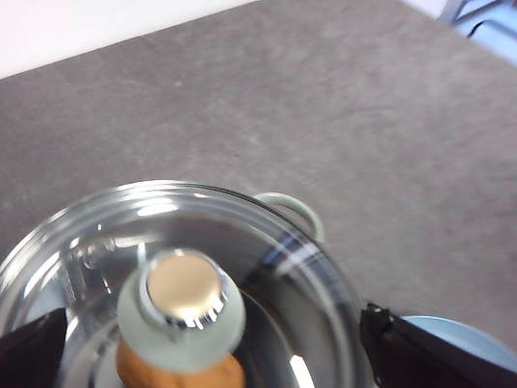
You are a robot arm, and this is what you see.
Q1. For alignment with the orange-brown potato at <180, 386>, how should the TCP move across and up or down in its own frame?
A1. 2.3 centimeters to the left and 12.4 centimeters down.

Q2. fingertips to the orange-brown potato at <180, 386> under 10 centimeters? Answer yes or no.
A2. No.

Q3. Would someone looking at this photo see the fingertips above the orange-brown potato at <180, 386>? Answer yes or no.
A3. Yes.

